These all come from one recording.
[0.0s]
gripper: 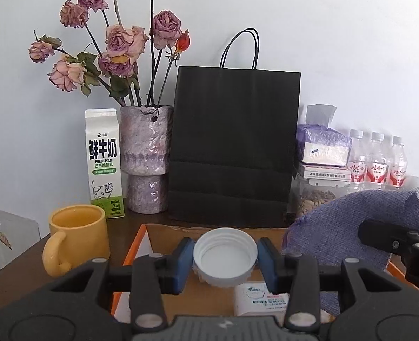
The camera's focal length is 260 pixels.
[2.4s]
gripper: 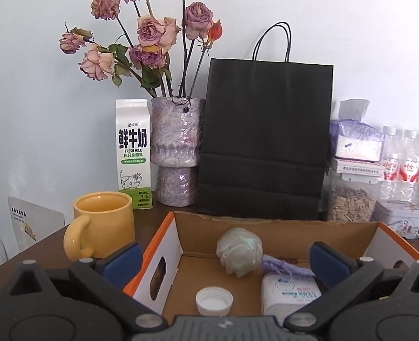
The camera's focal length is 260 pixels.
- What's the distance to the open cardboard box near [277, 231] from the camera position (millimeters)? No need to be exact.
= 356
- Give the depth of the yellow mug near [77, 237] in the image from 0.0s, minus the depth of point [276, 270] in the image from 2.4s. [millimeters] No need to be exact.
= 74
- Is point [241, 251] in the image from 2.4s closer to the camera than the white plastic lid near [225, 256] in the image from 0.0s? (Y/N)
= N
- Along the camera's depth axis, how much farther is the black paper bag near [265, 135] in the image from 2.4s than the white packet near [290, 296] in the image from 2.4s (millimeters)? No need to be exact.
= 272
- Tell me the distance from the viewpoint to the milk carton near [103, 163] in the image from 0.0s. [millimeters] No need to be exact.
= 510
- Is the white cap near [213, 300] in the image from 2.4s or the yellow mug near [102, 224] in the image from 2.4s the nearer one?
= white cap
